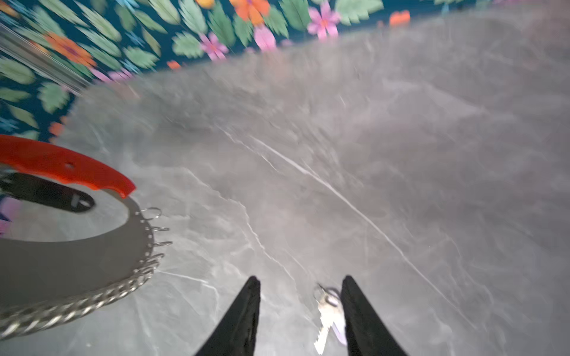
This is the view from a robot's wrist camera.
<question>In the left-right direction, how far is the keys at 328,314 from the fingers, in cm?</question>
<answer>3.3 to the right</answer>
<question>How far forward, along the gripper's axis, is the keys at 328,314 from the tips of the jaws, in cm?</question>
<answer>6.4</answer>
